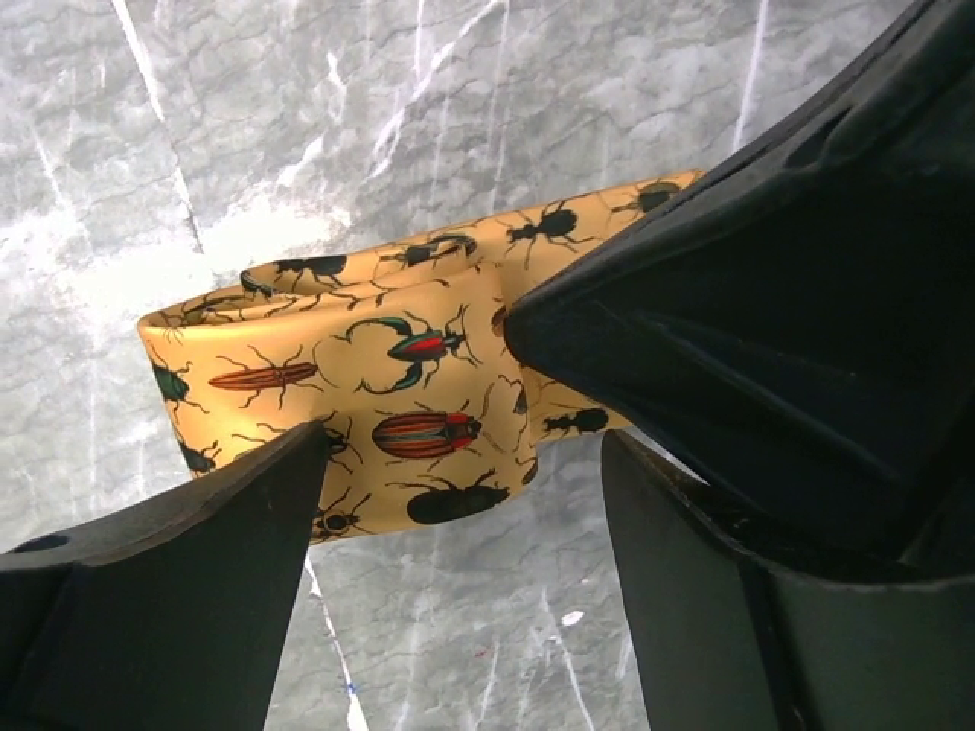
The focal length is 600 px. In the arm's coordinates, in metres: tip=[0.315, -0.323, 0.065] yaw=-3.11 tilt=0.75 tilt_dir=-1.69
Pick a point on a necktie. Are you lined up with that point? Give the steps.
Necktie: at (377, 341)
Where the gripper would land if lowered straight down: (461, 440)
Error right in the image ≈ -0.020 m
Error up in the image ≈ 0.025 m
Image right, in the arm's axes = (cos(yaw), sin(yaw)) = (cos(-3.11), sin(-3.11)) = (-1.000, -0.032)
Image up, in the arm's axes = (-sin(yaw), cos(yaw)) = (0.032, -1.000)
Move = error right * image right + error up * image up = -0.020 * (-1.000, -0.032) + 0.025 * (0.032, -1.000) = (0.021, -0.024) m
Goal = tip + move = (0.315, -0.323) + (0.021, -0.024) = (0.336, -0.347) m
Distance to move = sqrt(0.021^2 + (-0.024)^2) = 0.032 m
Lined up (within 0.02 m)? 0.032 >= 0.02, so no
